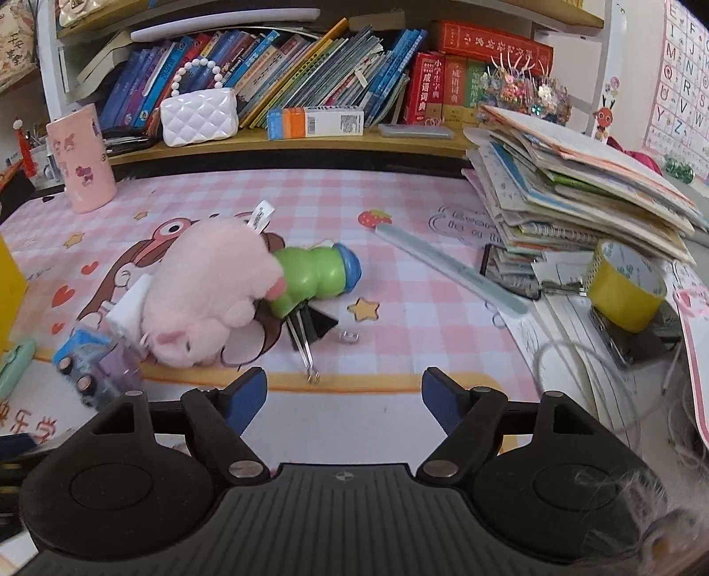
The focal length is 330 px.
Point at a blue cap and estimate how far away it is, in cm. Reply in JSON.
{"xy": [353, 269], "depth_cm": 26.1}
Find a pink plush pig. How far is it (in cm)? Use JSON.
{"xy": [212, 273], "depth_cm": 19.7}
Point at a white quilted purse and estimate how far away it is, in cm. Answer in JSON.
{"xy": [203, 114], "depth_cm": 44.5}
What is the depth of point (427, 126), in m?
0.506
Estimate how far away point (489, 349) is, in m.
0.243
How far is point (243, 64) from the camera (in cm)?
43.6
